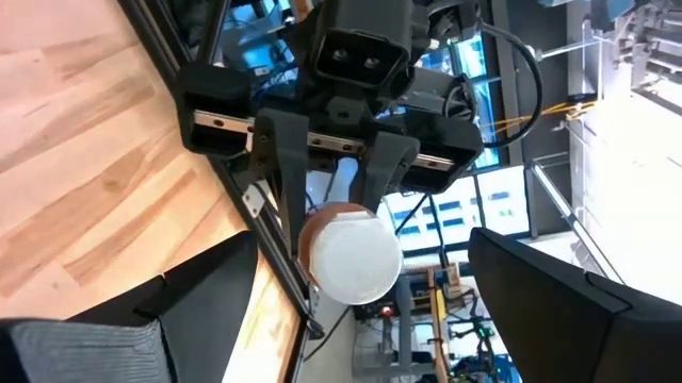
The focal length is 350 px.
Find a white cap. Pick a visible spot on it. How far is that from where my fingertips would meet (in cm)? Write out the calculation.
Where the fingertips would meet: pixel (373, 247), depth ≈ 10.9 cm
White cap: pixel (356, 253), depth ≈ 10.1 cm
Ahead = object depth - fingertip depth = 10.1 - 10.9 = -0.8 cm
Right of the fingertips ≈ -0.6 cm
Down from the fingertips ≈ 0.0 cm
Total distance = √(ahead² + right² + down²) = √((-0.8)² + (-0.6)² + 0.0²) = 1.0 cm
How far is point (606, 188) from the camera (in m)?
3.663
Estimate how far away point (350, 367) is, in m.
3.069
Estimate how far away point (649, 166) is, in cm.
297.9
